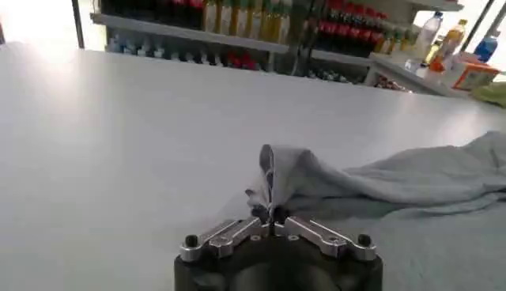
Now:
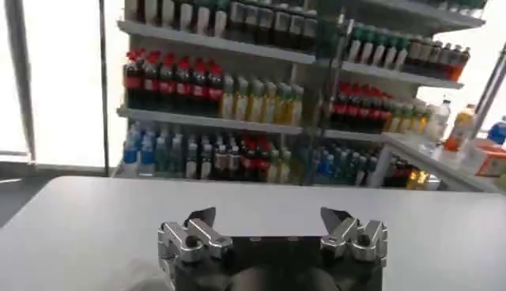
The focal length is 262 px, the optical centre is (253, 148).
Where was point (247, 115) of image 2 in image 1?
[231, 29]
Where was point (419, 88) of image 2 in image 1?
[417, 13]
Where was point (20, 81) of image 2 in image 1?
out of view
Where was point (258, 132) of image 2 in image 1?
[243, 49]
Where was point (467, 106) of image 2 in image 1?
[459, 22]
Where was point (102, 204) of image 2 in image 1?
[67, 63]
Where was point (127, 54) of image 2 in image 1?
out of view
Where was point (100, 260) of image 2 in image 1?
[62, 95]
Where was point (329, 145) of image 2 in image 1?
[316, 68]
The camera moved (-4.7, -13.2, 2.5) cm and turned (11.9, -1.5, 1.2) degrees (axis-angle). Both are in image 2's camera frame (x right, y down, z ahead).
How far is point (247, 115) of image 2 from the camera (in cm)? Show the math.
In image 1: (231, 29)
Lens distortion: small
Without the rotation = (231, 29) rotated by (-11.9, 1.5, -1.2) degrees = (237, 90)
Parallax in y = 90 − 115 = -25 px
Pixels from centre = 90 − 148 = -58 px
Depth = (focal length × move down − pixels from centre × move ahead) ÷ parallax = (262 × (-13.2) − (-58) × 2.5) ÷ (-25) = (-3458.4 − (-145)) ÷ (-25) = -3313.4 ÷ (-25) = 132.5 cm
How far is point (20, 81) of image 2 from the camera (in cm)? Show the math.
In image 1: out of view, so can't triangulate
Depth by eye ≈ 156.3 cm
